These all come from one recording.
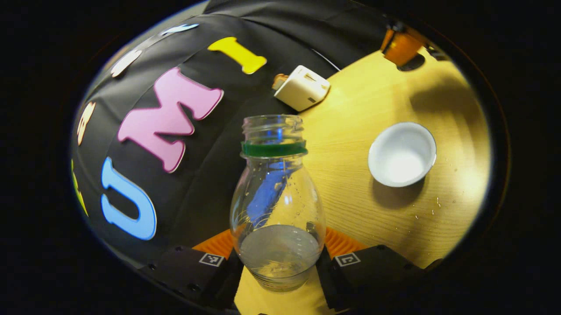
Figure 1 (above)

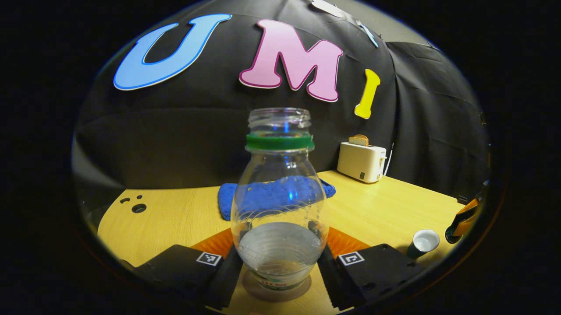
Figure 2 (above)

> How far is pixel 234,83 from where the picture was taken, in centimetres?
28.7 centimetres or so.
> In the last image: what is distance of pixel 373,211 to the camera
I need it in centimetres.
Somewhere near 29.8 centimetres.
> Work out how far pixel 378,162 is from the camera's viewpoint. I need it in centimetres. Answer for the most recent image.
Maybe 48.2 centimetres.
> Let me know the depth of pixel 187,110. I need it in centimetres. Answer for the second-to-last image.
Roughly 38.1 centimetres.
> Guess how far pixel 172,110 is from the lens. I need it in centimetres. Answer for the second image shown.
Somewhere near 24.7 centimetres.
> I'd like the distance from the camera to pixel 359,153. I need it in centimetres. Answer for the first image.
22.2 centimetres or so.
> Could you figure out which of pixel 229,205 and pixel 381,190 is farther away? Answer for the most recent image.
Pixel 381,190, I'd say.
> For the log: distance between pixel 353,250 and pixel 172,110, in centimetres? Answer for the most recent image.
Estimated: 41.5 centimetres.
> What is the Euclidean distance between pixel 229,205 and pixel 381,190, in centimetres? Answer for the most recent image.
They're about 52.5 centimetres apart.
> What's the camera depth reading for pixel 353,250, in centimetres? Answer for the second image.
Somewhere near 6.8 centimetres.
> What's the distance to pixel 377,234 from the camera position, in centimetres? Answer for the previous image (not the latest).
That's 11.7 centimetres.
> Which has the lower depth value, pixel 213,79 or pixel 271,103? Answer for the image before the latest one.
It's pixel 213,79.
